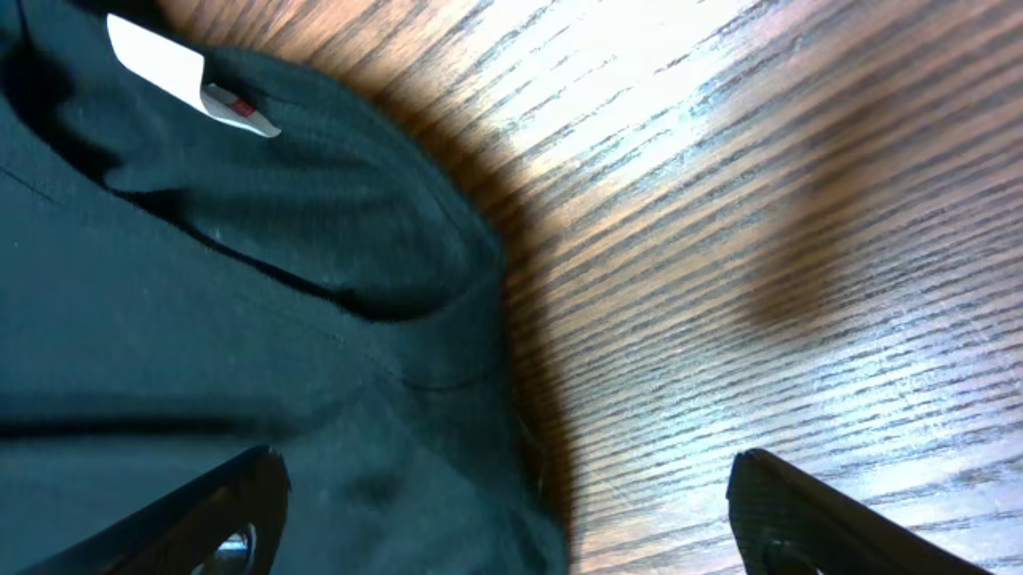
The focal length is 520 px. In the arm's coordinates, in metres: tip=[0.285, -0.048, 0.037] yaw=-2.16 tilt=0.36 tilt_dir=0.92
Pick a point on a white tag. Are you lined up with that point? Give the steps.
White tag: at (154, 56)
Spot straight below the gripper: (571, 351)
Gap right in the picture ≈ -0.104 m
Gap up in the picture ≈ 0.071 m
Picture right, in the arm's axes = (cos(yaw), sin(yaw)) = (cos(-2.16), sin(-2.16)) = (-0.556, -0.831)
Picture up, in the arm's axes = (-sin(yaw), cos(yaw)) = (0.831, -0.556)
Move = gap right · picture right + gap up · picture up = -0.104 · (-0.556, -0.831) + 0.071 · (0.831, -0.556) = (0.117, 0.047) m
Target = tip + move = (0.285, -0.048) + (0.117, 0.047) = (0.402, -0.001) m
Length of the move = √(0.117² + 0.047²) = 0.126 m
Lined up (within 0.02 m)? 0.126 ≥ 0.02, so no
